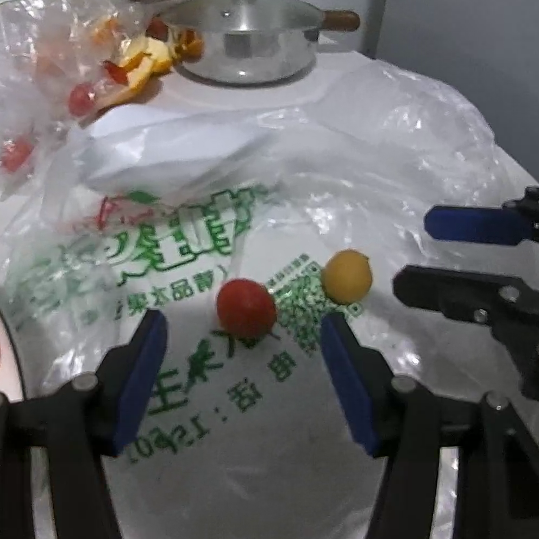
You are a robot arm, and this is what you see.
If the red tomato seen at (244, 305) is pushed straight away from the small yellow fruit seen at (346, 277), which way does the red tomato seen at (244, 305) slide in the image, right or left? Answer: left
Suppose the red tomato seen at (244, 305) is dragged straight away from the small yellow fruit seen at (346, 277). Which way does it move in the camera's view, right or left? Answer: left
